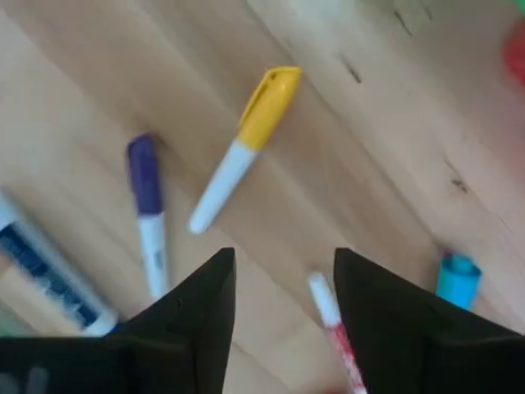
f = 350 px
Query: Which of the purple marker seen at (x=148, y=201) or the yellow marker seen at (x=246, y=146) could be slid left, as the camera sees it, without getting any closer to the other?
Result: The purple marker
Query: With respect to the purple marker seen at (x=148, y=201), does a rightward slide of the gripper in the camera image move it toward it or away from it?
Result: Away from it
